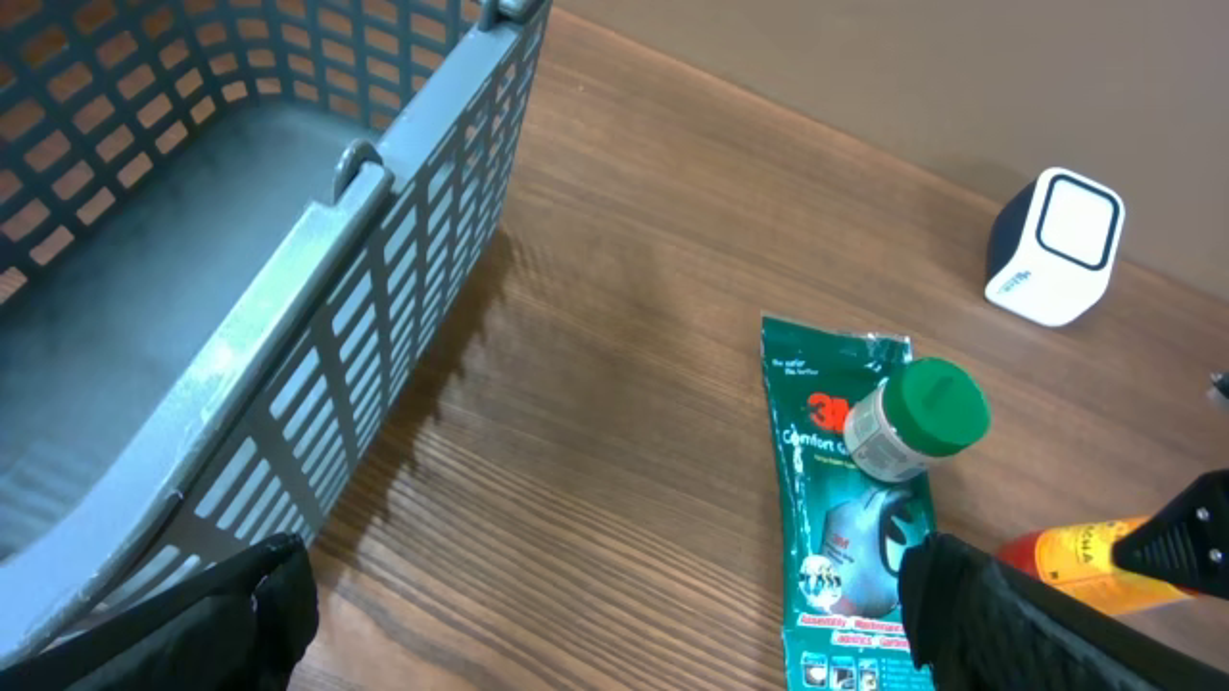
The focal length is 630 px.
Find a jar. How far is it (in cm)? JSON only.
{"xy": [918, 421], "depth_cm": 40.9}
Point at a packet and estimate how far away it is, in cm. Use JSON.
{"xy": [855, 519], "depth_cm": 44.8}
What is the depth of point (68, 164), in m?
0.388
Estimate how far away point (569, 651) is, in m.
0.382
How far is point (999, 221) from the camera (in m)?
0.652
